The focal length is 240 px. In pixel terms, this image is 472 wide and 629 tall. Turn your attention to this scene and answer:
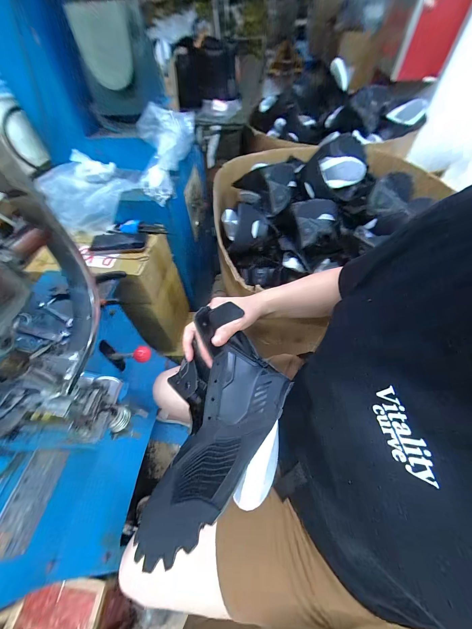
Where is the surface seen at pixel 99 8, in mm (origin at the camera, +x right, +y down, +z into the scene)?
(-279, -629, 490)

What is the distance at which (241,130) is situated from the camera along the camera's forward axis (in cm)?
101.9

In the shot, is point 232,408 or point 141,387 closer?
point 232,408

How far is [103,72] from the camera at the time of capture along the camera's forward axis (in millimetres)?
574

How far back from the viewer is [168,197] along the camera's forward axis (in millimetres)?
699

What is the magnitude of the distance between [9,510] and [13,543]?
0.061 metres

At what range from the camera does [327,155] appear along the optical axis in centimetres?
82.4

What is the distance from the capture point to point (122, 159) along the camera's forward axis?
0.741m

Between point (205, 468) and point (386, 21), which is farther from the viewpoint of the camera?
point (386, 21)

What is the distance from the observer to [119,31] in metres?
0.529

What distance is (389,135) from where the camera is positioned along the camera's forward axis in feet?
3.451

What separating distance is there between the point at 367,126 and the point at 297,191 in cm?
62.6

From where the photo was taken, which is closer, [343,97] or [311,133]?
[343,97]

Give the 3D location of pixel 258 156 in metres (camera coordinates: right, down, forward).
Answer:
(0.088, -0.631, 0.955)

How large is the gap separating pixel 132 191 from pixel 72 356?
59.4 cm

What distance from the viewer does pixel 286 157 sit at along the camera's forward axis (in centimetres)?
102.7

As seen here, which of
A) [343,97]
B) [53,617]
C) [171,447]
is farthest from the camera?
[343,97]

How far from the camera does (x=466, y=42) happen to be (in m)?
1.056

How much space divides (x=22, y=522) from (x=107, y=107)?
931 millimetres

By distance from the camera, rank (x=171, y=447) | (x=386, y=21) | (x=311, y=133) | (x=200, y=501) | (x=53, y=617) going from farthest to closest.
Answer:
(x=386, y=21) > (x=311, y=133) > (x=171, y=447) > (x=53, y=617) > (x=200, y=501)

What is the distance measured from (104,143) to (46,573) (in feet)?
3.315

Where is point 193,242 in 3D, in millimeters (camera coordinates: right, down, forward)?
(-178, -300, 990)

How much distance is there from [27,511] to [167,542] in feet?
1.058
